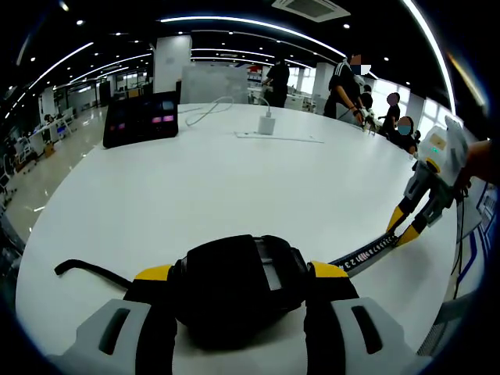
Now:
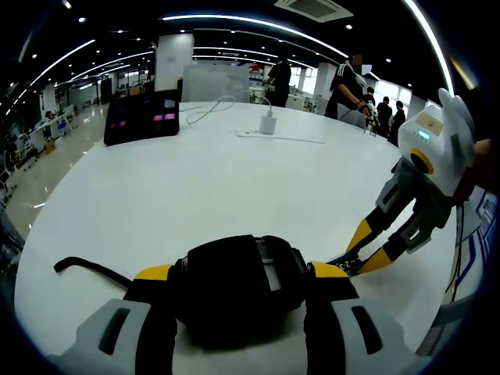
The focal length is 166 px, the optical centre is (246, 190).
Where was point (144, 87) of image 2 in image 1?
[143, 90]
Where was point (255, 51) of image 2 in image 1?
[252, 52]
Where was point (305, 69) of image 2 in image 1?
[303, 69]
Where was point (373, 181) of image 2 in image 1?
[373, 180]
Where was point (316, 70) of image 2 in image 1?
[314, 70]
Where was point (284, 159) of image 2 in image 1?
[283, 159]
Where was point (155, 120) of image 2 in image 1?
[154, 122]
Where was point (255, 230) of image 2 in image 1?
[254, 230]
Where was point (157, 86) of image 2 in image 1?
[156, 88]
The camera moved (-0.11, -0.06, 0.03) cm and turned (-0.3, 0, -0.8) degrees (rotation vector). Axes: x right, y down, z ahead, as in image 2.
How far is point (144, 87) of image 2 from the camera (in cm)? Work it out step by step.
Same point in image 1: (143, 90)
Lens distortion: too large to triangulate
Estimated depth ≈ 369.6 cm
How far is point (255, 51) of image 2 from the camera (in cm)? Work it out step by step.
Same point in image 1: (252, 52)
Lens distortion: too large to triangulate
Estimated depth ≈ 445.1 cm
